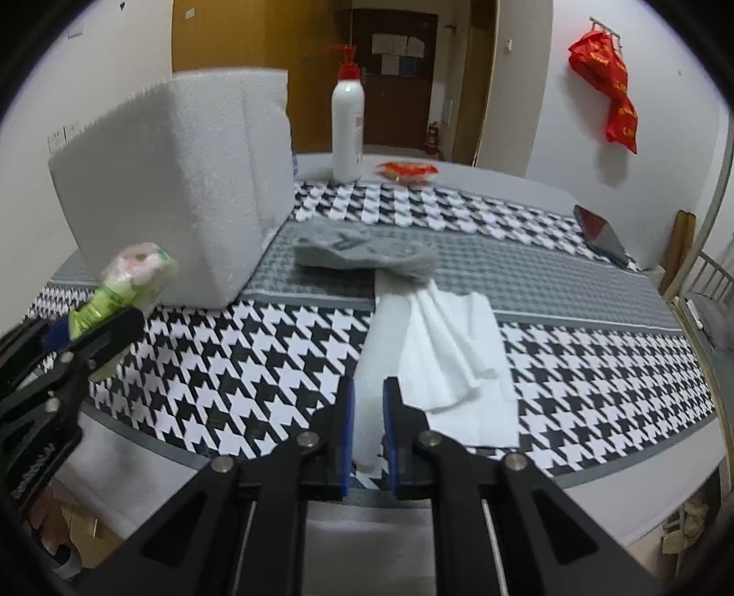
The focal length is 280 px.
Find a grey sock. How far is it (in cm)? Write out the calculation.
Position in the image: (325, 243)
Opposite edges: (295, 239), (436, 259)
Apparent size = √((436 - 295)² + (259 - 239)²) = 142 px
Actual size ≈ 10.2 cm
Distance from the camera = focal length · actual size / apparent size = 280 · 10.2 / 142 = 20.1 cm
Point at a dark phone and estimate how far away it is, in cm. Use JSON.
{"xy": [600, 236], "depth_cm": 29.5}
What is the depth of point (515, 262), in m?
0.246
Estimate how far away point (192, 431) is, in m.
0.126
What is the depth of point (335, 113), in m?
0.285
